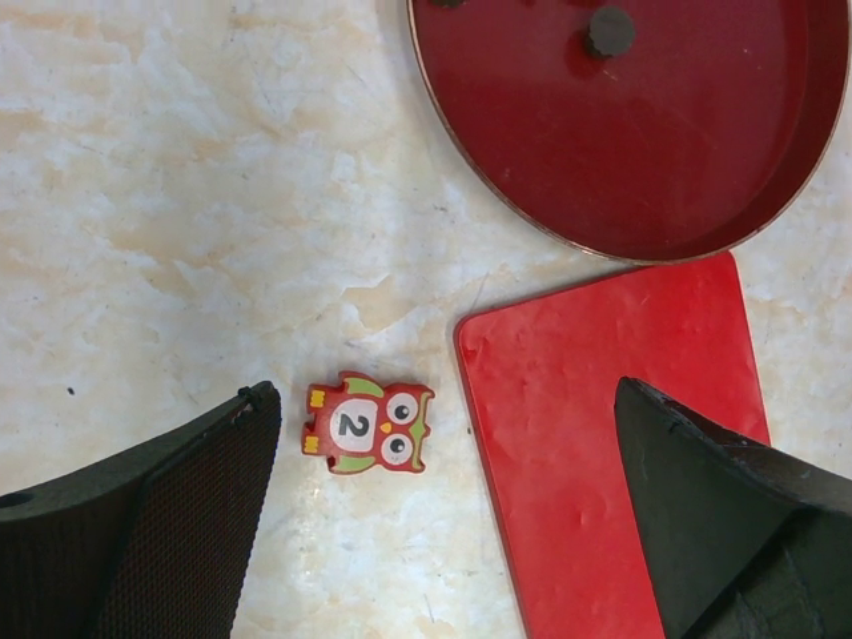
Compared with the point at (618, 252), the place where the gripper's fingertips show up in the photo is lower.
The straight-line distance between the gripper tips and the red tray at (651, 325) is 26 centimetres.
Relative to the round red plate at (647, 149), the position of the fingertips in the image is lower.
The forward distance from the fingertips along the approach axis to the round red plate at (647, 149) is 24 centimetres.
